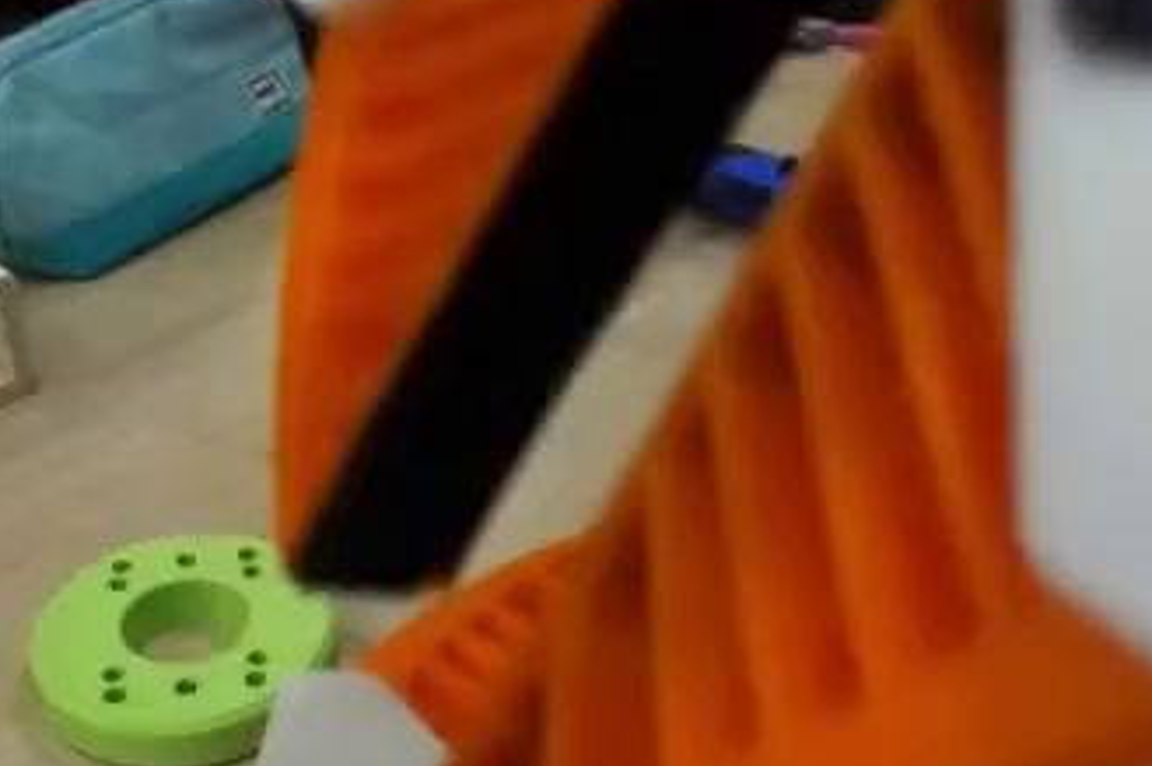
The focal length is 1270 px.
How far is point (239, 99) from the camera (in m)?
0.658
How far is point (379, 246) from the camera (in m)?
0.124
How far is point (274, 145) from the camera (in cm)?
67.9
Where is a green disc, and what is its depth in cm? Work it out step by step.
Location: (169, 641)
Edge pixels: (29, 652), (330, 652)
Size in pixels = 330 − 29 = 301 px
True size ≈ 8.6 cm
Distance = focal length × true size ÷ size in pixels = 1270 × 8.6 ÷ 301 = 36.3 cm
